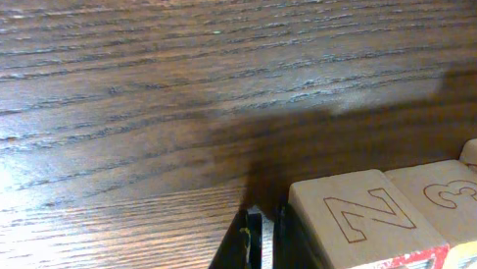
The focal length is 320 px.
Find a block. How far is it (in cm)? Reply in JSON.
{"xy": [379, 248], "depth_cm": 7.6}
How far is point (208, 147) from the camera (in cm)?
8.2
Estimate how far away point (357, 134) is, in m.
0.091
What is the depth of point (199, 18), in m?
0.068
